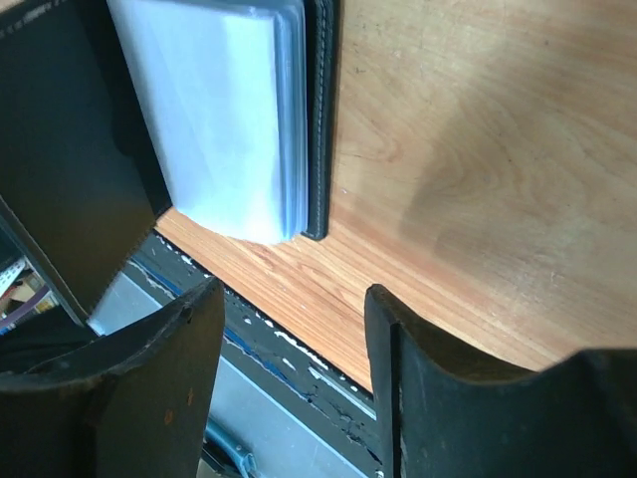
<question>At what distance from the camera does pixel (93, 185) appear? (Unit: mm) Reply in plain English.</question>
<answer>The depth of pixel (93, 185) is 145 mm.</answer>
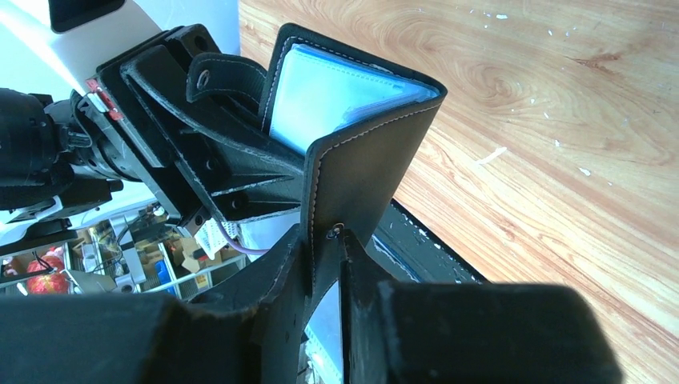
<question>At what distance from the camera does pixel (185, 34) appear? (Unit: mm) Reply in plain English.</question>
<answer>The depth of pixel (185, 34) is 166 mm.</answer>
